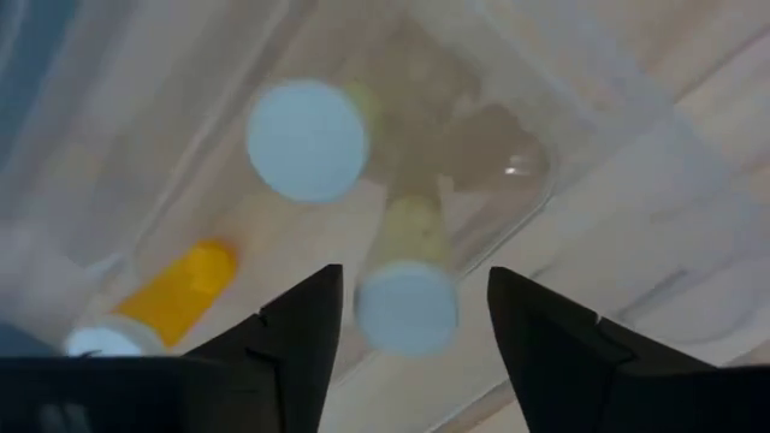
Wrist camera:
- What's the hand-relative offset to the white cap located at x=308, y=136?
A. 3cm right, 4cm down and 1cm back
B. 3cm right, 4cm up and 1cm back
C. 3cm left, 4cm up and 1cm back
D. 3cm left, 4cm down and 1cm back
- C
